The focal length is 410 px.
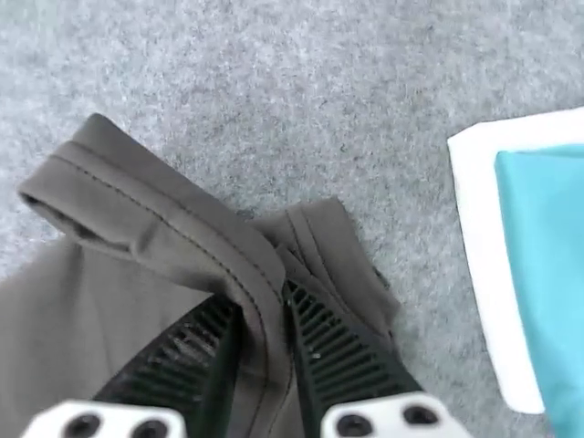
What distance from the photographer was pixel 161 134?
0.191m

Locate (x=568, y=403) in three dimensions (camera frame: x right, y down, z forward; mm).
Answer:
(124, 82, 179)

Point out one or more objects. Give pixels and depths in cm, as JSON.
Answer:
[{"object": "grey shirt", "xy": [119, 275], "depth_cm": 17.0}]

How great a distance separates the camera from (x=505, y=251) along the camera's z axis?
0.645 ft

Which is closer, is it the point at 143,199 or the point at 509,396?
the point at 143,199

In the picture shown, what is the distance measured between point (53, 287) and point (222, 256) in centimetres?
9.1

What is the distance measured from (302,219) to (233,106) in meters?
0.063

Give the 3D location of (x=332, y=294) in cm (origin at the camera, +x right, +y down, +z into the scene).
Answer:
(2.2, 3.6, 18.7)

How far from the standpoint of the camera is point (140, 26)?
19.0 cm

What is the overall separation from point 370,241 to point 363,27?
0.106 m

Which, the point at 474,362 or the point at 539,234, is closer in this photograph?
the point at 539,234

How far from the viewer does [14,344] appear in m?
0.165

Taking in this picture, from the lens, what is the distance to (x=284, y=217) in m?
0.194

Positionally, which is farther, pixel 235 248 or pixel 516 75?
pixel 516 75

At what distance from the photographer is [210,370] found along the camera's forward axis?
8.9 centimetres

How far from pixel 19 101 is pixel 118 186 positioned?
0.327 feet

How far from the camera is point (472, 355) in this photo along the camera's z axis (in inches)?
8.47

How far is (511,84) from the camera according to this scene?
221 mm
